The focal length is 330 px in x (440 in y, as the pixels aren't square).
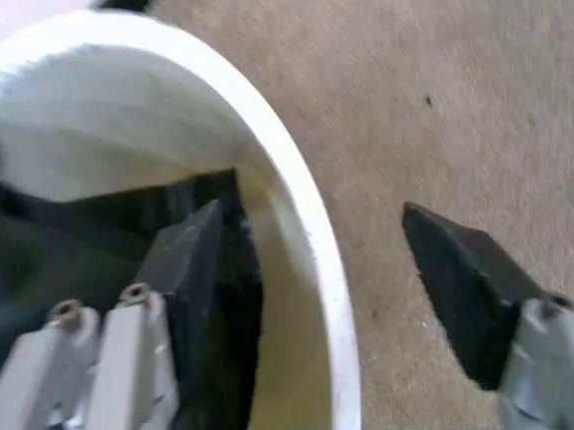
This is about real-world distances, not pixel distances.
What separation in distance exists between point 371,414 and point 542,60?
0.345m

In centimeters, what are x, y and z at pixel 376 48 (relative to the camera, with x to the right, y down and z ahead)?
(10.9, -15.2, 39.8)

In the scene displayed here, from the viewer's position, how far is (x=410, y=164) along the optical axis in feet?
1.240

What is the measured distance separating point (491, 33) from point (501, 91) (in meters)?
0.052

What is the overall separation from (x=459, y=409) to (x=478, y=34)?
0.312 m

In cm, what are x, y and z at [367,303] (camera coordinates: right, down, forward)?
(9.2, 7.6, 37.4)

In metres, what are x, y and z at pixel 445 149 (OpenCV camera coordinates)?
(0.179, -0.056, 0.371)

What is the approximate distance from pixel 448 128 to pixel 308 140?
160 mm

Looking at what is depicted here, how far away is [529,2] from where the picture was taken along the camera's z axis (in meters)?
0.366

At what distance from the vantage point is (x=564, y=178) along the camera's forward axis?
0.345 m

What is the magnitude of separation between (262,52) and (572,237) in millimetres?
382

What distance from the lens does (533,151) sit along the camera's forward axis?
35.3cm

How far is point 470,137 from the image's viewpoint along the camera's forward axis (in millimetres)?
367

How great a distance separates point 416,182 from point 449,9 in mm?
158

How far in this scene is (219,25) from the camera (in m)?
0.446

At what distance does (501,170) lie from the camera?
0.358 meters

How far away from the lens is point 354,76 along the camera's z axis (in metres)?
0.401

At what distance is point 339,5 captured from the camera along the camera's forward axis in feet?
1.352
